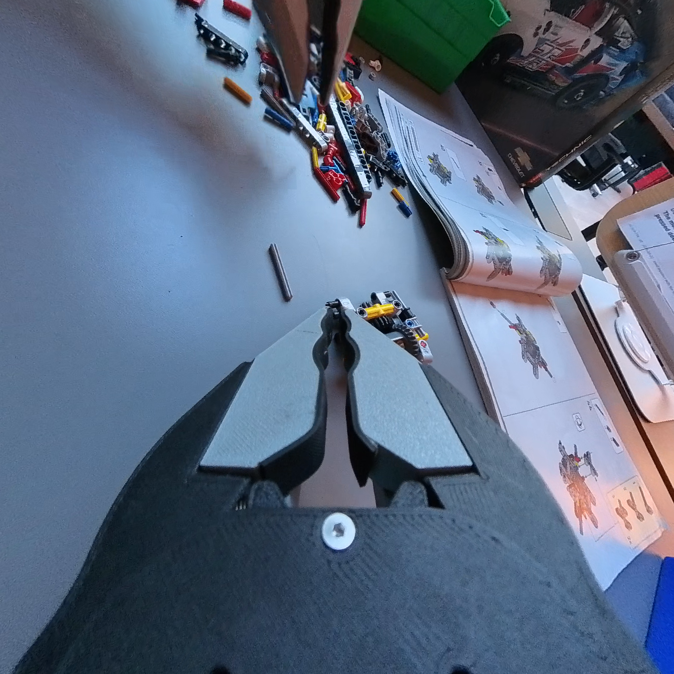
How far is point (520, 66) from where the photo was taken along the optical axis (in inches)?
16.84

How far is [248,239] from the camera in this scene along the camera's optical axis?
0.595 feet

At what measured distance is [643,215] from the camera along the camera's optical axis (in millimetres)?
337

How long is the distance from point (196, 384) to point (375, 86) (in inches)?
16.01

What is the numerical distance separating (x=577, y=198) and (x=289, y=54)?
4060 mm

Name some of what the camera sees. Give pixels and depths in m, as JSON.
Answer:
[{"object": "open instruction booklet", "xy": [510, 255], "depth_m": 0.269}, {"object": "grey bench", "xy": [127, 218], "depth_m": 0.150}, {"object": "thin grey axle", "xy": [280, 271], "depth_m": 0.181}]

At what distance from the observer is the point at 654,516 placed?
27.6 cm

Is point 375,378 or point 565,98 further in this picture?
point 565,98

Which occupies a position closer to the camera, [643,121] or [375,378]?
[375,378]

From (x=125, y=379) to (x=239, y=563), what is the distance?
0.366 ft

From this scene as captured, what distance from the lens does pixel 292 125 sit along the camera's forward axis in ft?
0.781

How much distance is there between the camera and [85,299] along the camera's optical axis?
0.422ft

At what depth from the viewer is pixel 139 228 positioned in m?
0.151

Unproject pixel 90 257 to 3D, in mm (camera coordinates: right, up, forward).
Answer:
(-118, 38, 135)

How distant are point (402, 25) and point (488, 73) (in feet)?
0.630

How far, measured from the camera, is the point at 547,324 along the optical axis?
1.049ft

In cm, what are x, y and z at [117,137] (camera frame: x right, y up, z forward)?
(-12.7, 11.6, 16.4)

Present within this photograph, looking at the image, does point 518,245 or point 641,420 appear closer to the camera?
point 518,245
